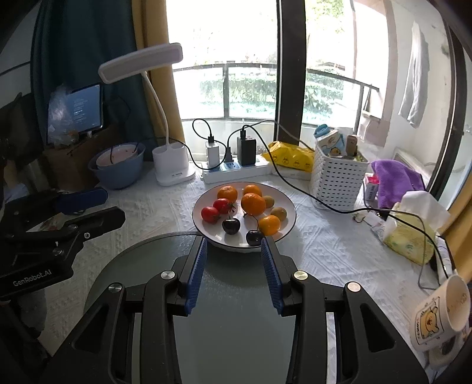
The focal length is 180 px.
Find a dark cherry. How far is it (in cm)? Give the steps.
Position in the image: (232, 226)
Opposite edges: (222, 226), (240, 226)
Size in pixels = 240 - 222 = 18 px
Actual size ≈ 2.8 cm
Distance from the camera = focal length · actual size / size in pixels = 180 · 2.8 / 18 = 28.0 cm
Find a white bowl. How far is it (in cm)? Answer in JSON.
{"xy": [121, 152], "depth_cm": 43.6}
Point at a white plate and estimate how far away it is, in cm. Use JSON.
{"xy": [221, 236], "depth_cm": 28.5}
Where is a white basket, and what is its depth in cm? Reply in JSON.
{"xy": [336, 179], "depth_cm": 29.6}
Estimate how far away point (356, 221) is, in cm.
29.8
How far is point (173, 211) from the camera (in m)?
0.349
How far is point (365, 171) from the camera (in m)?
0.273
